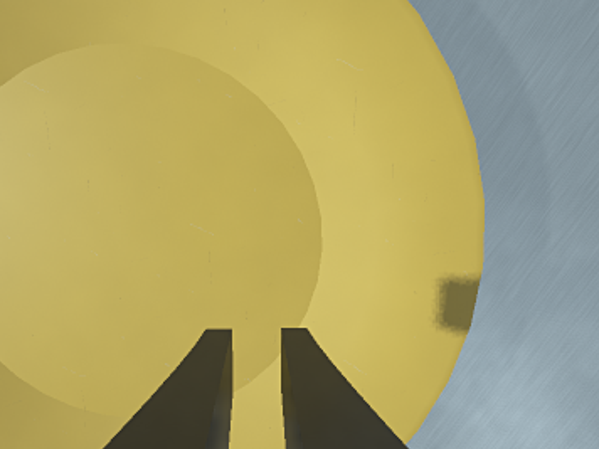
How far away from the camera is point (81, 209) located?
17.9 centimetres

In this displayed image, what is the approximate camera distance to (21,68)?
16.7cm

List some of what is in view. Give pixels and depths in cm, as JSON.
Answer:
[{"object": "plate", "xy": [128, 189], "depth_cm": 17.9}]

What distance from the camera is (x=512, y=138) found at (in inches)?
7.54

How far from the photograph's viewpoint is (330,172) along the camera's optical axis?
0.182m

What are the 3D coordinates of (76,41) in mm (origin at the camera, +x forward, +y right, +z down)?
(167, -81, -67)

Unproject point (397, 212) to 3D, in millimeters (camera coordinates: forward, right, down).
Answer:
(180, 36, -4)

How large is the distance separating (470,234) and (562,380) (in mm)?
90

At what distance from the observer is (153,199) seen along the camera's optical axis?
18.0 cm

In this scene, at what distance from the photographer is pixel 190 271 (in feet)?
0.612

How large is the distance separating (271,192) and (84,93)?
79mm

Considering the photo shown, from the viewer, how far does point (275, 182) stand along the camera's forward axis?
183 millimetres

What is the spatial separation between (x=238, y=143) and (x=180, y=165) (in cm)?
2.3

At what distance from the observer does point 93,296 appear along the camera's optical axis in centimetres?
18.5

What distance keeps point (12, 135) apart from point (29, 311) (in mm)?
70
